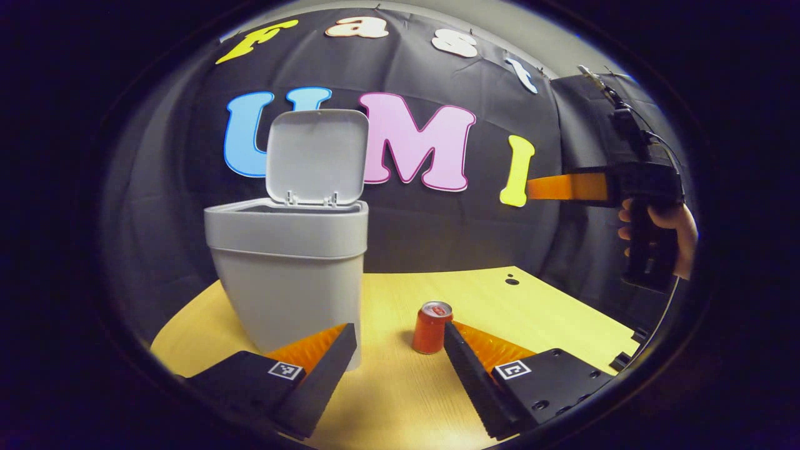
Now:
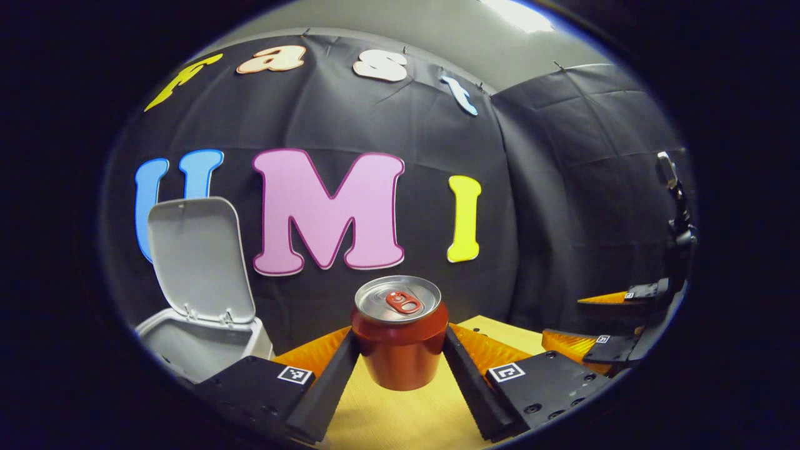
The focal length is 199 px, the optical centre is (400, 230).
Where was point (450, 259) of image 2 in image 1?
[501, 199]
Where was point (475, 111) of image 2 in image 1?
[535, 90]
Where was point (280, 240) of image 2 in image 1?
[376, 155]
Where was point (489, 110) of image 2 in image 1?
[548, 91]
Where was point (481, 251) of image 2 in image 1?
[527, 203]
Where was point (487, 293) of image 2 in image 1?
[526, 245]
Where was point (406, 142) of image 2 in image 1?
[478, 103]
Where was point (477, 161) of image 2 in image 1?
[534, 129]
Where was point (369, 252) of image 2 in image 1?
[441, 176]
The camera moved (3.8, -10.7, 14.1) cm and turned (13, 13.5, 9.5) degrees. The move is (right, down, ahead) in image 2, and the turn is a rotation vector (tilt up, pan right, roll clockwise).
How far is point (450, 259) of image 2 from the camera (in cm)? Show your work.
Same point in image 1: (501, 199)
Lens distortion: too large to triangulate
Estimated depth: about 57.9 cm
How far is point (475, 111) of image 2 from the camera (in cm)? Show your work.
Same point in image 1: (535, 90)
Lens distortion: too large to triangulate
Estimated depth: about 65.3 cm
